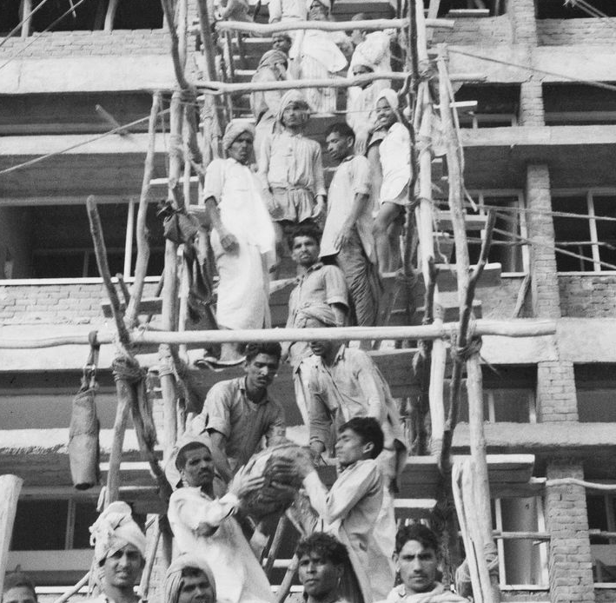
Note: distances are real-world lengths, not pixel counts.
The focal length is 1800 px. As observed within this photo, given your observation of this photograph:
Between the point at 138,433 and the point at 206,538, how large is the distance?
138 centimetres

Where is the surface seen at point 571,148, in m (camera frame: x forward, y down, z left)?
(16.76, -1.42, -2.44)

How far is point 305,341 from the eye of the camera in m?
11.1

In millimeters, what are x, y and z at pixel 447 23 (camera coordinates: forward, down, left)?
(15217, -2349, -1185)

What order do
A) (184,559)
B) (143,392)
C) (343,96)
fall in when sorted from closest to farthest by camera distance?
(184,559)
(143,392)
(343,96)

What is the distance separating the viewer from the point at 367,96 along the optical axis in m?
14.3

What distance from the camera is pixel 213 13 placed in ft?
52.1

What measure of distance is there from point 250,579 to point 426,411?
132 inches

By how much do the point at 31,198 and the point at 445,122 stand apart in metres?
5.74

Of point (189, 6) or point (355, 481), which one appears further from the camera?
point (189, 6)

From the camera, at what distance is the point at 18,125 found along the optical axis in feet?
59.1

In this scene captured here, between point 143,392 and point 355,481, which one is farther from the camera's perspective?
point 143,392

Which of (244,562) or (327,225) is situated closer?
(244,562)

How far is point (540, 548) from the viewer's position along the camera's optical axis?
14.8 meters

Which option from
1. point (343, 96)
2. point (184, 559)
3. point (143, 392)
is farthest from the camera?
point (343, 96)

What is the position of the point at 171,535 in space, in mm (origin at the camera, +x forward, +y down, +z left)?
(11140, 1438, 839)

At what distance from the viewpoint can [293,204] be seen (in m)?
13.1

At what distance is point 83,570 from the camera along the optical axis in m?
15.4

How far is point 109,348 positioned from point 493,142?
4.06m

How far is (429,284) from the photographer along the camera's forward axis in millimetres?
12032

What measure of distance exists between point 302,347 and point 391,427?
2.57 feet

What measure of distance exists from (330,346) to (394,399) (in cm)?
111

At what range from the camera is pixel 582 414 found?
16012 millimetres
